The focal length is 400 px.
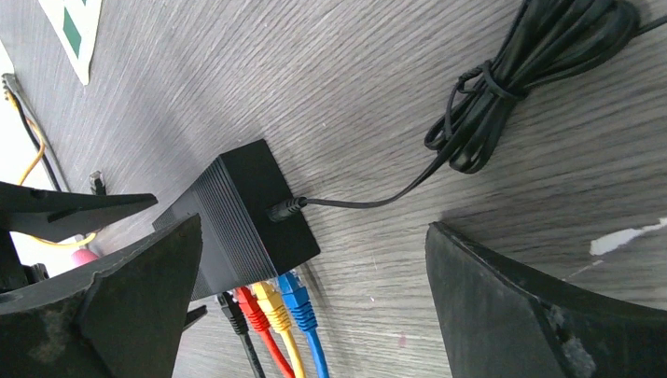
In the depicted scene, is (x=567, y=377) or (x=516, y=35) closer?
(x=567, y=377)

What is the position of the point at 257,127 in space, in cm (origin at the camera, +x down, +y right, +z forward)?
(-3.2, -4.0, 20.9)

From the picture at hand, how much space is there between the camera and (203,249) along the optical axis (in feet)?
0.808

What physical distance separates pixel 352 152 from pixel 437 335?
0.084 meters

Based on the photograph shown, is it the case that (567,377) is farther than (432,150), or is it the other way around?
(432,150)

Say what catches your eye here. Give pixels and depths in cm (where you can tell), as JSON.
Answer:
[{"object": "black power lead", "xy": [288, 208], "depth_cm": 18.4}, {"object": "coiled black cable", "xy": [531, 45]}, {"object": "switch", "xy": [242, 206], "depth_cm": 19.2}]

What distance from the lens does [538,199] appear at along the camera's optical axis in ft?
0.403

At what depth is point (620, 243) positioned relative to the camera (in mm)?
112

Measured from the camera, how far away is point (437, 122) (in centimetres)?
13.1

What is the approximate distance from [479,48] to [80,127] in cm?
46.5

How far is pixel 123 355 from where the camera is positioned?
9.0cm

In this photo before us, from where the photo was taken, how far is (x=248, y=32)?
7.44 inches

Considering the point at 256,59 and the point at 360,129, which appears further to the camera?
the point at 256,59

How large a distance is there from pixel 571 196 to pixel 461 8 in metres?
0.063

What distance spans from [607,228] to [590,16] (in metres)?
0.057

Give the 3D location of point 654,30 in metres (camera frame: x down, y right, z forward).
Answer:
(-0.036, 0.072, 0.092)

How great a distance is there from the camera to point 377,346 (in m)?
0.201

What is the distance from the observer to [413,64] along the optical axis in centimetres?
13.6
